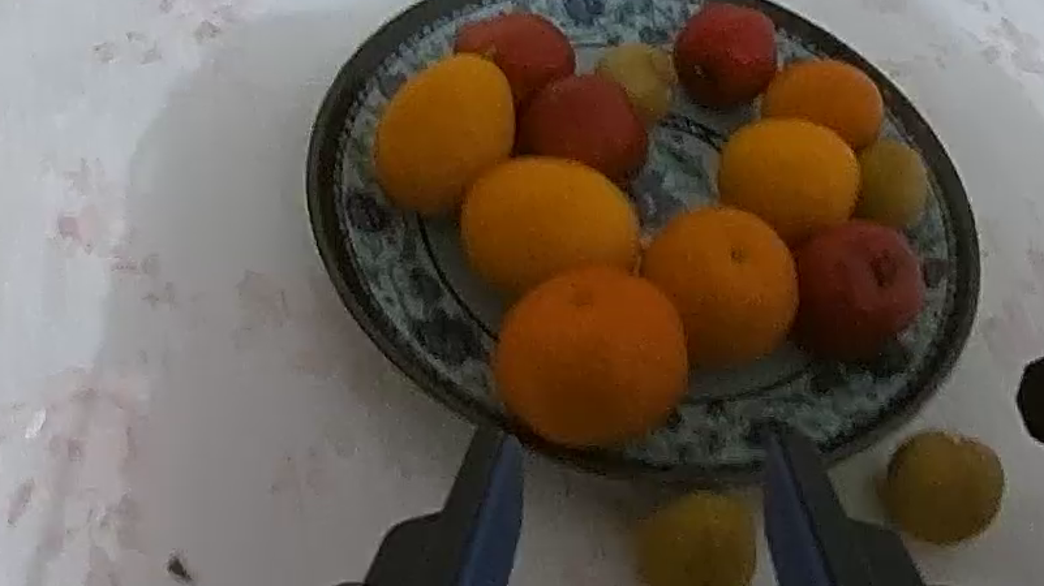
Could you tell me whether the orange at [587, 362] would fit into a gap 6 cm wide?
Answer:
yes
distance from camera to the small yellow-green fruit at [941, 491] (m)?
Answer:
It's roughly 0.15 m from the lens.
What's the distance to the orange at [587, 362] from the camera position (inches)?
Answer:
5 in, roughly.
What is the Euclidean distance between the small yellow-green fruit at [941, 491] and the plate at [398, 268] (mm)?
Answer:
It's about 128 mm.
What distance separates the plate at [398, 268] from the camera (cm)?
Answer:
Approximately 17 cm.
